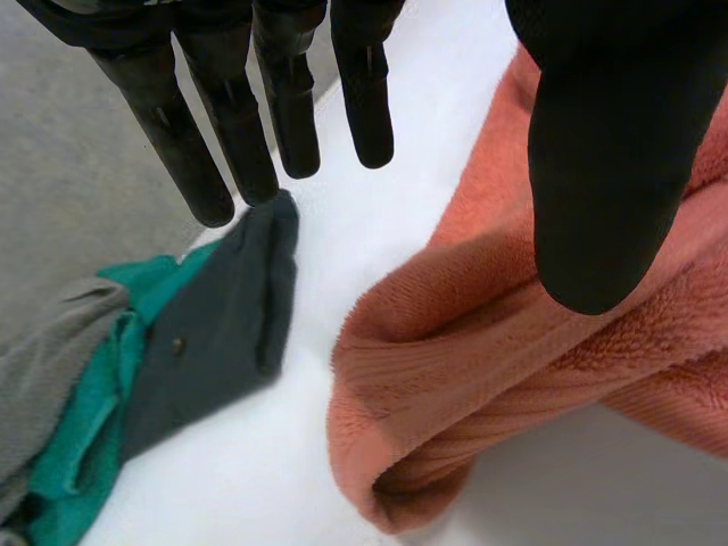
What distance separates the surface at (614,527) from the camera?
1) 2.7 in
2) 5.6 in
2)
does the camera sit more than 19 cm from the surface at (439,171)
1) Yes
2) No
1)
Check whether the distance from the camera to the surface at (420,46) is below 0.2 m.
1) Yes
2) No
2)
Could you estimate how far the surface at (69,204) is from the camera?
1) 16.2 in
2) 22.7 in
2)
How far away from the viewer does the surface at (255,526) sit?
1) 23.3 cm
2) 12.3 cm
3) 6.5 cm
1)
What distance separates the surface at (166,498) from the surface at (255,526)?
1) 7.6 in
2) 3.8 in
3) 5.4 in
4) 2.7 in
2)
